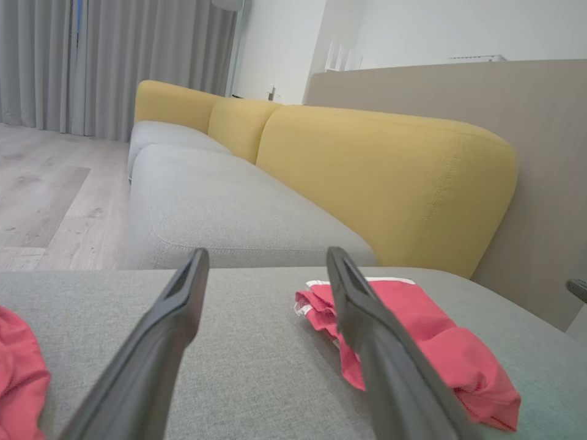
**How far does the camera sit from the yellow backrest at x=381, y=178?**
0.852 m

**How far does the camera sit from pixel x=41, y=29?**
2.440 m

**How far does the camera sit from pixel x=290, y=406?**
0.212 m

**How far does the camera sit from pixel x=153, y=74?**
2.995 m

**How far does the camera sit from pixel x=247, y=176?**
1.065 m

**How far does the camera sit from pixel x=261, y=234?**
0.626 m

